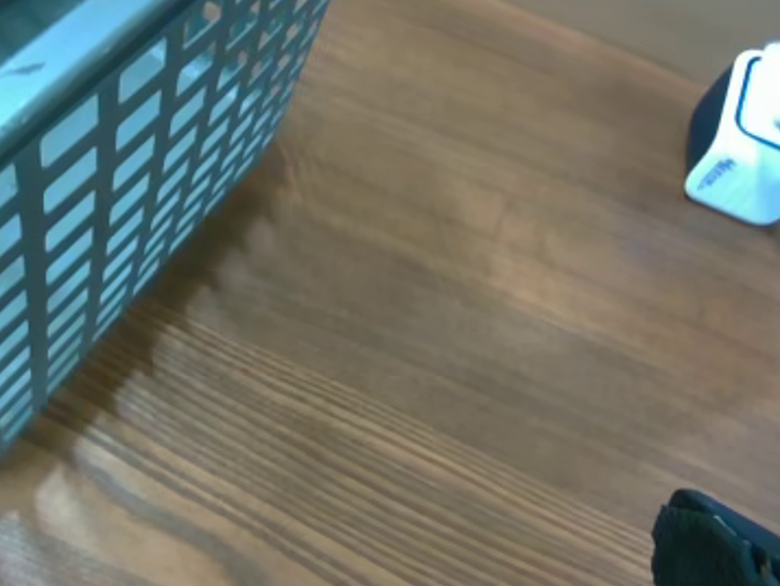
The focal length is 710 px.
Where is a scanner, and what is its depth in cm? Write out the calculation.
Pixel: (741, 173)
Endpoints: (744, 221), (772, 42)
Apparent size = √((772 − 744)² + (221 − 42)²) = 181 px
Actual size ≈ 16.1 cm
Distance from the camera = focal length × actual size ÷ apparent size = 710 × 16.1 ÷ 181 = 63.2 cm
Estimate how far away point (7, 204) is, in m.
0.191
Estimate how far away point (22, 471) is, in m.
0.380
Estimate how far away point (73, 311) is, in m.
0.312
